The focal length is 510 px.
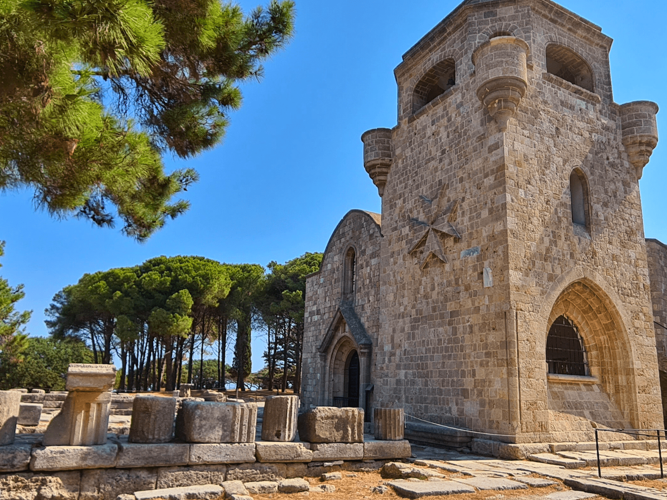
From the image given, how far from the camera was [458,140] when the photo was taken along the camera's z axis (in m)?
12.1

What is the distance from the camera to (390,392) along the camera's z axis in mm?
12865

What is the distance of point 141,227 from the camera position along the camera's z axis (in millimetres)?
8419

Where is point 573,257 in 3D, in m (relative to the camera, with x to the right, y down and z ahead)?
(5.29, 0.17, 11.28)

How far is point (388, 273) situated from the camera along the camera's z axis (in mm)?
13784

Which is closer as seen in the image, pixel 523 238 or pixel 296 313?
pixel 523 238

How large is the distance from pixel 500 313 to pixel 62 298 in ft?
119

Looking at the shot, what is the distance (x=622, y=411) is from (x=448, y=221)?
5.76 meters

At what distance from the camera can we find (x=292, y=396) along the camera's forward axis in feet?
23.6

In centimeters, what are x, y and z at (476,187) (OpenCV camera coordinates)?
(315, -136, 1128)

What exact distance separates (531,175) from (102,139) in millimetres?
8650

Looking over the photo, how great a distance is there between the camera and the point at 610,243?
39.6ft

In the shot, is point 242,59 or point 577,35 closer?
point 242,59

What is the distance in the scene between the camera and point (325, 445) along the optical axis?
7.29 m

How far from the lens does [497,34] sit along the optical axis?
40.2 ft

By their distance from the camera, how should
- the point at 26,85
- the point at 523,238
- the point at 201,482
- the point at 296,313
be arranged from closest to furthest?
the point at 26,85 → the point at 201,482 → the point at 523,238 → the point at 296,313

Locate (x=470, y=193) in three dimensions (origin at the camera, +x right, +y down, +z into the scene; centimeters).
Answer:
(305, -126, 1144)

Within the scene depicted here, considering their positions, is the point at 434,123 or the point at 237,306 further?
the point at 237,306

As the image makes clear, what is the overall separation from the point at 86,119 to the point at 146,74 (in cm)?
119

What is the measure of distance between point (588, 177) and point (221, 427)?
1017 centimetres

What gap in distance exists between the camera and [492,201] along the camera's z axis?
10790 mm

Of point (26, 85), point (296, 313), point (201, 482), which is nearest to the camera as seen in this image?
point (26, 85)

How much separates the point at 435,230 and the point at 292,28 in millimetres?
6037
